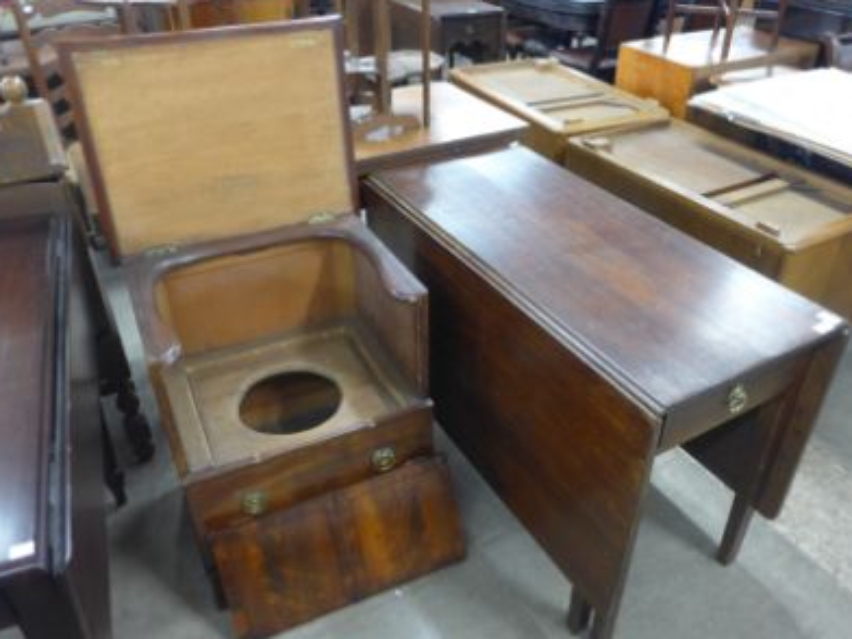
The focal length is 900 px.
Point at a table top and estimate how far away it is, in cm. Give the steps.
Pixel: (607, 274)
Opposite edges: (377, 174), (803, 348)
Apparent span = sqrt((803 - 377)^2 + (348 - 174)^2) = 460 px
Real span ≈ 77.6 cm
Depth = focal length * real span / apparent span = 900 * 77.6 / 460 = 151.8 cm
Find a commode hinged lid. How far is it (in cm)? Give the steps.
Pixel: (214, 131)
Opposite edges: (81, 138), (346, 122)
Apparent span = sqrt((346 - 81)^2 + (138 - 122)^2) = 265 px
Real span ≈ 48.0 cm
Depth = focal length * real span / apparent span = 900 * 48.0 / 265 = 163.0 cm
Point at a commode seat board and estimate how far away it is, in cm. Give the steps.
Pixel: (261, 361)
Opposite edges: (174, 416), (392, 368)
Apparent span = sqrt((392 - 174)^2 + (416 - 368)^2) = 223 px
Real span ≈ 42.9 cm
Depth = focal length * real span / apparent span = 900 * 42.9 / 223 = 173.1 cm
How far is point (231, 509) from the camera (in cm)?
152.1
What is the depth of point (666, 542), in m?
1.807
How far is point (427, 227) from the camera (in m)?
1.686
